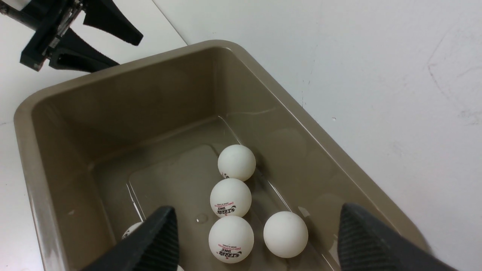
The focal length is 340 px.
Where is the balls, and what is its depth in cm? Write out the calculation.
Position in the image: (231, 239)
Edge pixels: (208, 239), (254, 239)
Apparent size = 254 - 208 = 46 px
Real size: about 3.9 cm
Depth = focal length * real size / apparent size = 340 * 3.9 / 46 = 28.8 cm
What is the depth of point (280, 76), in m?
0.334
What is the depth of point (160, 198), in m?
0.353
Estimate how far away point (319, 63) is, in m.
0.274
